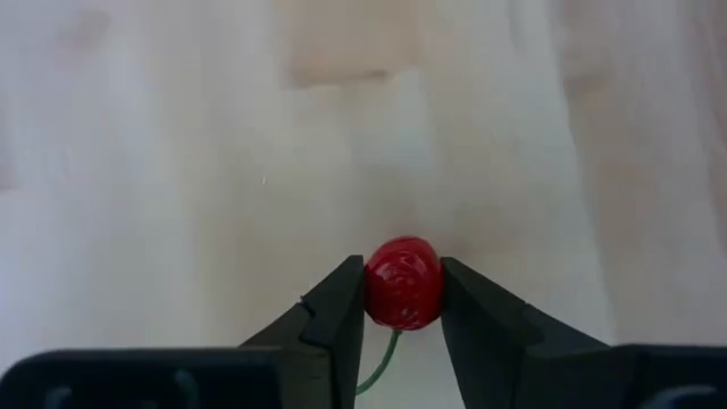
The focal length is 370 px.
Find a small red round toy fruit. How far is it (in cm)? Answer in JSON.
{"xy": [404, 278], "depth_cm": 9.2}
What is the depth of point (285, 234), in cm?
11.7
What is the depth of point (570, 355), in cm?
5.0
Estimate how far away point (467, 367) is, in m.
0.080
